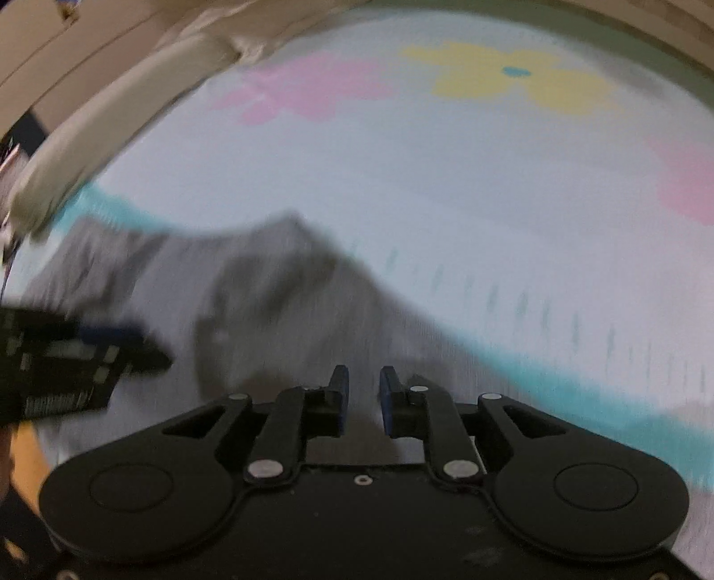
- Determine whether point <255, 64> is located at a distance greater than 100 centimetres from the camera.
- no
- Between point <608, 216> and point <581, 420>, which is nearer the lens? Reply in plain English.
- Between point <608, 216> and point <581, 420>, the nearer to the camera turns out to be point <581, 420>.
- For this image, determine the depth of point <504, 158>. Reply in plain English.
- From the viewpoint of this photo, point <504, 158> is 25.8 centimetres away.
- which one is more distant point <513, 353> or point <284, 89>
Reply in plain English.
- Seen from the camera, of point <513, 353> and point <284, 89> the further one is point <284, 89>.
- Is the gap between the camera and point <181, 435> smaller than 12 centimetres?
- yes
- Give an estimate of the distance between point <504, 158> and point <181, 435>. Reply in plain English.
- In the real scene, point <504, 158> and point <181, 435> are separated by 30.3 centimetres, point to point.
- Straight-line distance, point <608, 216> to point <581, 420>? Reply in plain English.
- Between point <608, 216> and point <581, 420>, the distance is 17.1 centimetres.
